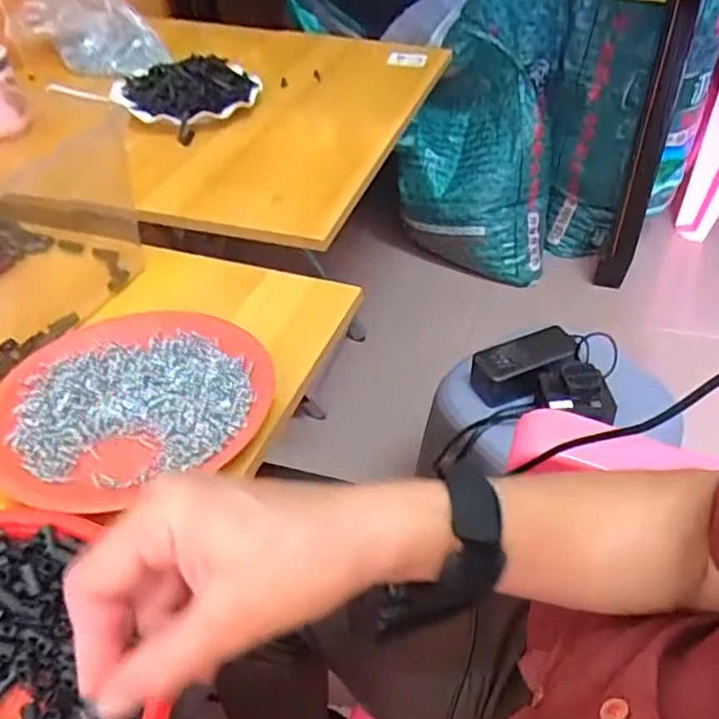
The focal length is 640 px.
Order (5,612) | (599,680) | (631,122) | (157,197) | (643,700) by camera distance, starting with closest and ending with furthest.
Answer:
(643,700), (599,680), (5,612), (631,122), (157,197)

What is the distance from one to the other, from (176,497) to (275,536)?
0.127 ft

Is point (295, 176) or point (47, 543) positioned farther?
point (295, 176)

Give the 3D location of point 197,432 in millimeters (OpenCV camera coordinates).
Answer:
(-113, 53, 467)

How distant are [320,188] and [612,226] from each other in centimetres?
67.3

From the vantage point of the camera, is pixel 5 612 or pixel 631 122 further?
pixel 631 122

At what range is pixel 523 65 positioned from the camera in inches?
53.13

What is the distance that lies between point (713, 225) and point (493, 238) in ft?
1.937

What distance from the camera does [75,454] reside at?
0.470m

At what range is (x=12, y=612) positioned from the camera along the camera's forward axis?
37.0cm

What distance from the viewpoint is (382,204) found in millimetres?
1457

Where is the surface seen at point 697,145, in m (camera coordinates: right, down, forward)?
(0.758, -0.477, 1.394)

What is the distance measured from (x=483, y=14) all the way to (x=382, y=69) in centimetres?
28.4

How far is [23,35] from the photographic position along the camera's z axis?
1.009 metres

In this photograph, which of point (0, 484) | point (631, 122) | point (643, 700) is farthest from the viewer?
point (631, 122)

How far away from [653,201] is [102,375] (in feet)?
4.323

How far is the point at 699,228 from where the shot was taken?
1521mm

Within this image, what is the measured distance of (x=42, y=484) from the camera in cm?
43.7

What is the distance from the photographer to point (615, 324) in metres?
1.527

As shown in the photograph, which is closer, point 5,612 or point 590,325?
point 5,612

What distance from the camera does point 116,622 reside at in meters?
0.242

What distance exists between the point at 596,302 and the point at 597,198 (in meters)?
0.237

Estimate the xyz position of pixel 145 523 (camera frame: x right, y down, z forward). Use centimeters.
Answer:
(-7.7, 6.1, 24.0)
